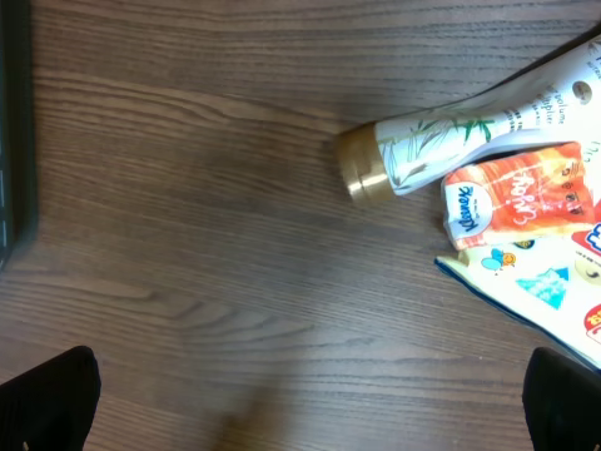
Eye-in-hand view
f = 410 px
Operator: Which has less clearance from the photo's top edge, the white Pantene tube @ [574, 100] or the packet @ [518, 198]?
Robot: The white Pantene tube.
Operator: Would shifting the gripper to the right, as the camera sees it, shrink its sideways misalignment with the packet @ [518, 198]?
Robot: Yes.
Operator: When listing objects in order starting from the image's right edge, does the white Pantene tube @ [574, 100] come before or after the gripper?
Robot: Before.
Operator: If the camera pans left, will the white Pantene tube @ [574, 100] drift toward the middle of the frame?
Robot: No.
